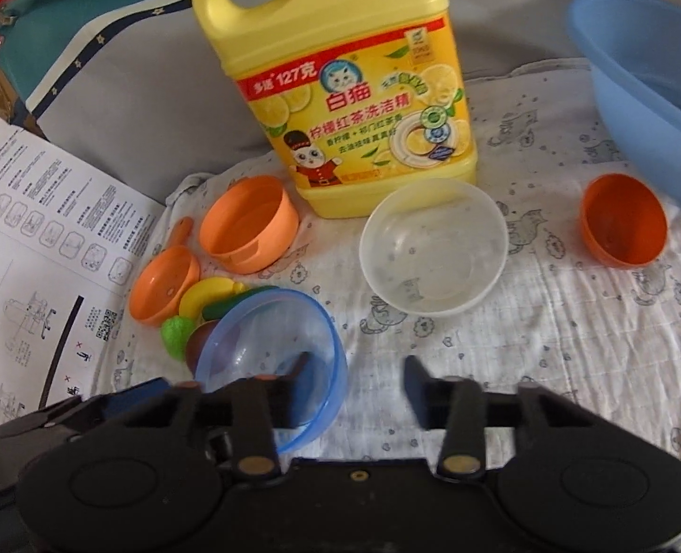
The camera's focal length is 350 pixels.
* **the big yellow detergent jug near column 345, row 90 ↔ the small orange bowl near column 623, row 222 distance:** 0.205 m.
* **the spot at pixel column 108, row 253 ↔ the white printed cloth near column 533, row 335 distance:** 0.529 m.
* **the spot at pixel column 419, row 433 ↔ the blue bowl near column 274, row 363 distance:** 0.114 m.
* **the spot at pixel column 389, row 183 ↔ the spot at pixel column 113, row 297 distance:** 0.400 m.
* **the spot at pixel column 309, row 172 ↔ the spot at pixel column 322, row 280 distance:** 0.083 m.
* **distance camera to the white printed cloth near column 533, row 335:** 0.186 m.
